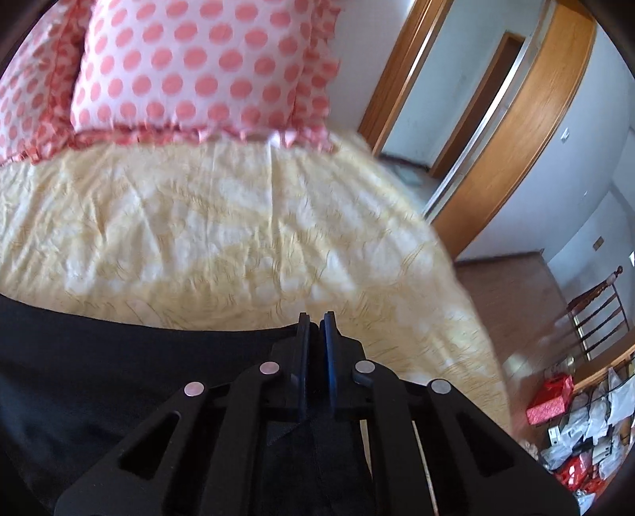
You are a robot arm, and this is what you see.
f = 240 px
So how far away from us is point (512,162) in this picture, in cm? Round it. I'd say 87cm.
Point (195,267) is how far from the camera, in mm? 154mm, roughly.
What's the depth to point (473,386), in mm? I'd say 150mm.
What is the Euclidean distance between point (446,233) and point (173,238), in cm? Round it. That's roughly 151cm.
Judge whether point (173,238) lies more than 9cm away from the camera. yes
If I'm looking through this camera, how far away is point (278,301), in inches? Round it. Depth: 6in.
